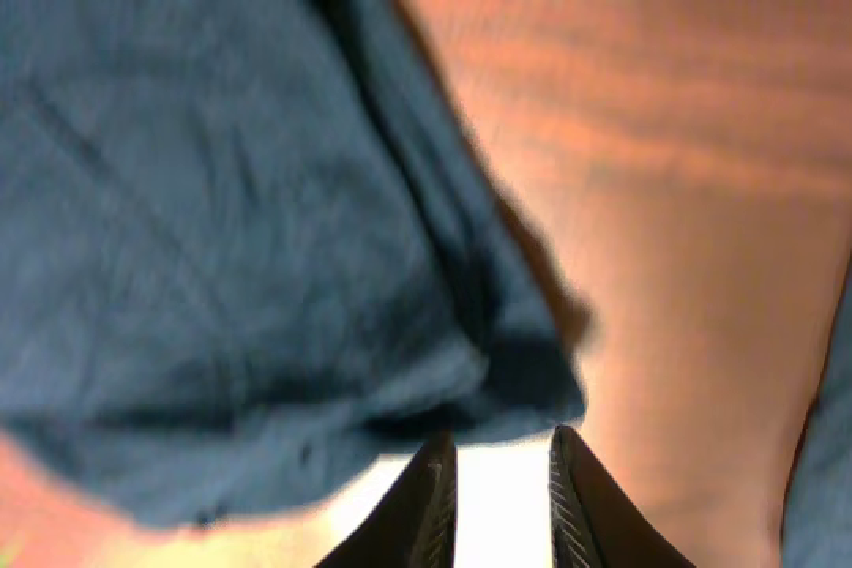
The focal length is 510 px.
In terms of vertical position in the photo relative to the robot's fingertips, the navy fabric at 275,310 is further up.
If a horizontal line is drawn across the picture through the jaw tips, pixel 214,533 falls below it.
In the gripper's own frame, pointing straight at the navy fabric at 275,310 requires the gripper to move down.
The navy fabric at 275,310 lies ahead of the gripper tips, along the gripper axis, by 15.1cm.
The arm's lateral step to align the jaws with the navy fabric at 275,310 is 11.2cm left.
